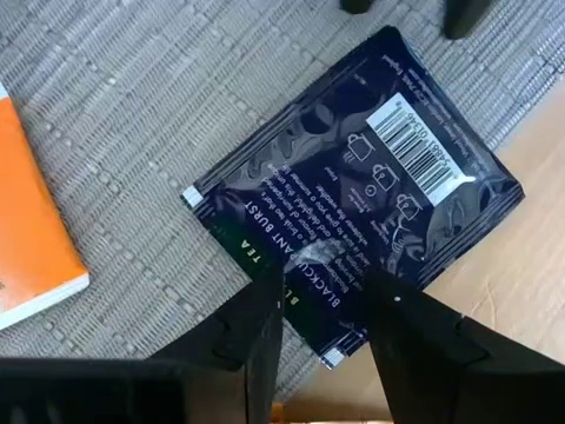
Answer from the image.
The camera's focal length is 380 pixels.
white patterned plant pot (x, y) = white patterned plant pot not found
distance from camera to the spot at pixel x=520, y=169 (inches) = 4
